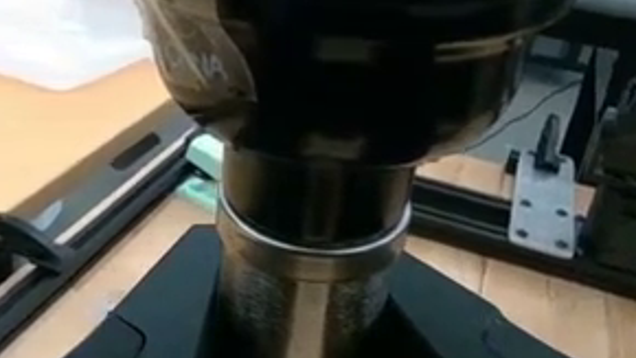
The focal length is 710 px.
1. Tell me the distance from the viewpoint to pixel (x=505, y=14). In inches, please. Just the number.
2.5
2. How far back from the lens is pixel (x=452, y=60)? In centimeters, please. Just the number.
6.5
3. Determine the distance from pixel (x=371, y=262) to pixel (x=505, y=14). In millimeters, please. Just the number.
31
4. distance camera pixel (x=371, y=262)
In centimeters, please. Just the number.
8.1
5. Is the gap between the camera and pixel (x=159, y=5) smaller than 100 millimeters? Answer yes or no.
Yes
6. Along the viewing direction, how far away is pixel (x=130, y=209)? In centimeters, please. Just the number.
47.7
